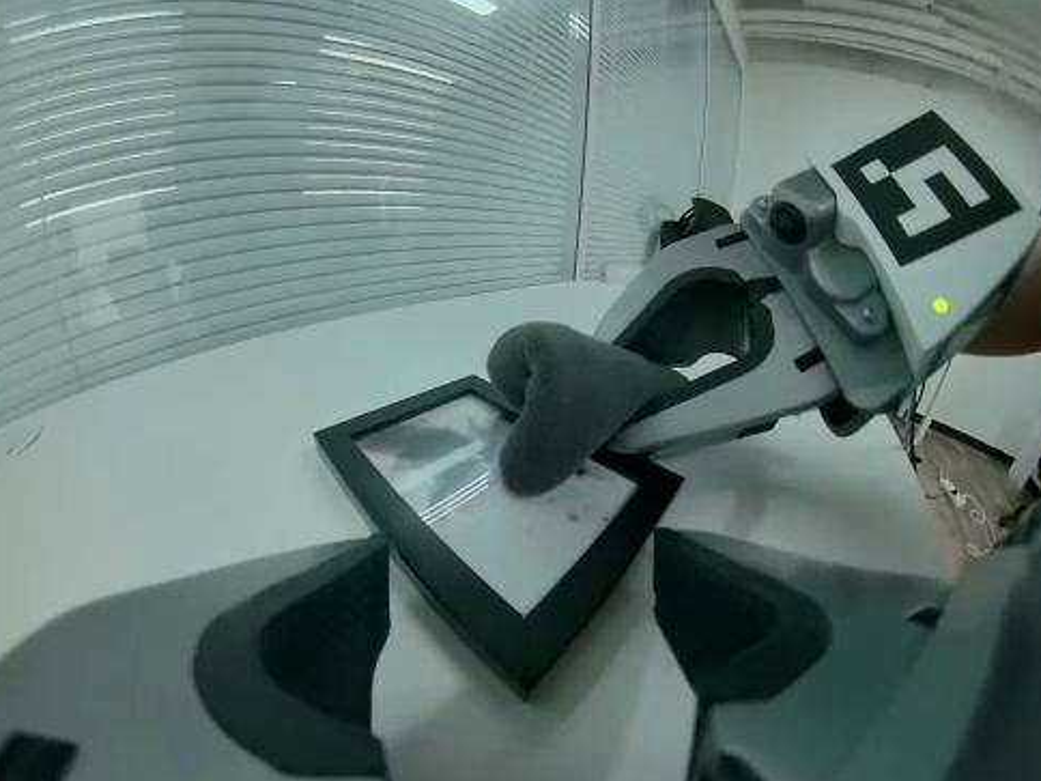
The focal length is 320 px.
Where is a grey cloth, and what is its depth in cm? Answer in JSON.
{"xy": [573, 388], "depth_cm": 11.8}
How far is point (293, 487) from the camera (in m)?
0.143
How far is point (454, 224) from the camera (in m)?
0.511
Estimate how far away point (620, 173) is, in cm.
76.9
